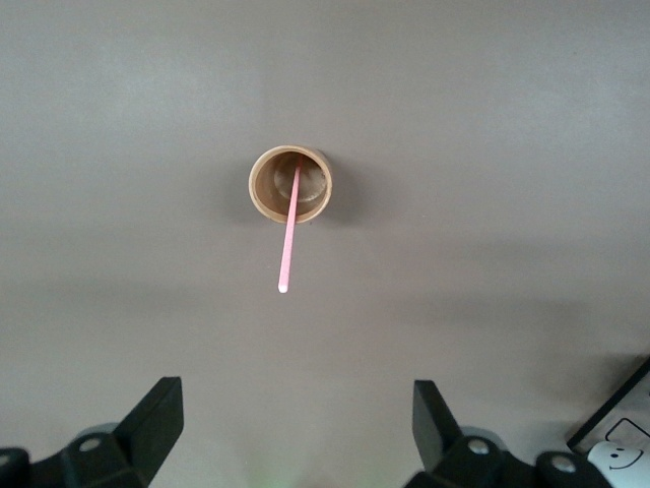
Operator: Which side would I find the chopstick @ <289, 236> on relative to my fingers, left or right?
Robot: Left for the chopstick @ <289, 236>.
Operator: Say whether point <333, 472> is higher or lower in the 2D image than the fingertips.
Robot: In the 2D image, point <333, 472> appears lower than the fingertips.
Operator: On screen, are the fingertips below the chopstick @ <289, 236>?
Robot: Yes.
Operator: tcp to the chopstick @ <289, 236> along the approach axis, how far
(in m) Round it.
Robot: About 0.23 m, forward only.
